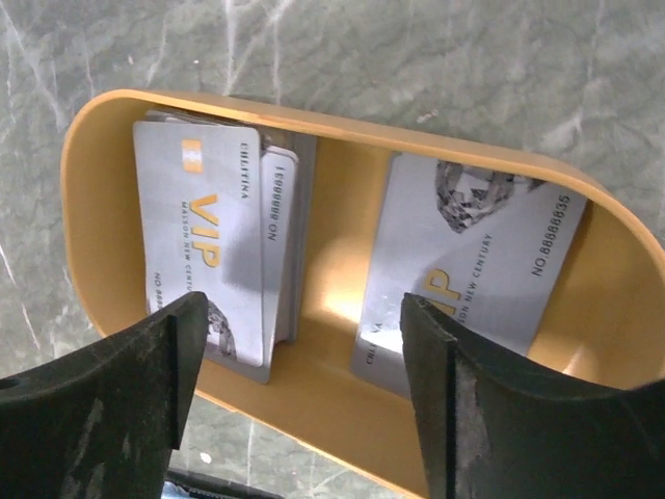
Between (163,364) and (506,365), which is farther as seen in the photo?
(163,364)

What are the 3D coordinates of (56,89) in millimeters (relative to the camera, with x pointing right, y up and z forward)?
(-131, 75, 208)

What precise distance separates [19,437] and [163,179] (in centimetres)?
11.3

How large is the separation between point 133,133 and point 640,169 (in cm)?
16.3

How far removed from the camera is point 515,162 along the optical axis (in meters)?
0.099

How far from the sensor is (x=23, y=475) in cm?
6.1

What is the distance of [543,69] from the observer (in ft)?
0.421

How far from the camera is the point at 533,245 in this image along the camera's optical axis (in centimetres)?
13.5

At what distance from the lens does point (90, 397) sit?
0.258ft

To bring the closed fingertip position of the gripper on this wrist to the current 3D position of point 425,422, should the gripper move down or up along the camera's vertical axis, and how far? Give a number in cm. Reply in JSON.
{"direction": "down", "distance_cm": 2.9}

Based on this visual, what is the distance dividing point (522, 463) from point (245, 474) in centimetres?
19.8

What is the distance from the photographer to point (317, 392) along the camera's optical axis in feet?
0.553

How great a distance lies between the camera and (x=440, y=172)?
0.139 metres

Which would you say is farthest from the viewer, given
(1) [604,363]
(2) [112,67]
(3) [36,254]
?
(3) [36,254]

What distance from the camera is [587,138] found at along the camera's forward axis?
12.9cm

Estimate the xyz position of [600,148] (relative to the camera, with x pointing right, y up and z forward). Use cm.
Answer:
(7.5, 2.9, 12.8)

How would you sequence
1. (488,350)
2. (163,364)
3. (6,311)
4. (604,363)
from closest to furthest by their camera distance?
(488,350) < (163,364) < (604,363) < (6,311)

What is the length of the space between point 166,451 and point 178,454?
0.149 meters

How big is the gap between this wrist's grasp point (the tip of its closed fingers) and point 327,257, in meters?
0.028

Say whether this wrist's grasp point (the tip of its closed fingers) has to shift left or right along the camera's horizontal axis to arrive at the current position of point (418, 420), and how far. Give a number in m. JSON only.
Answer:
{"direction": "right", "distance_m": 0.034}

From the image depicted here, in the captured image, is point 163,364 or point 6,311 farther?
point 6,311

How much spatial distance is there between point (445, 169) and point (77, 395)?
4.40 inches

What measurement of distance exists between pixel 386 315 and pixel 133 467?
3.70 inches

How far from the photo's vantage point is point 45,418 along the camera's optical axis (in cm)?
6.5

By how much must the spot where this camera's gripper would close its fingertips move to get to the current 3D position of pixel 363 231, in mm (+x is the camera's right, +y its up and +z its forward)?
(21, 25, 14)

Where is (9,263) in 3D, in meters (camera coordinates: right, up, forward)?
(-0.195, -0.009, 0.265)

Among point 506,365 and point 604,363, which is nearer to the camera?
point 506,365
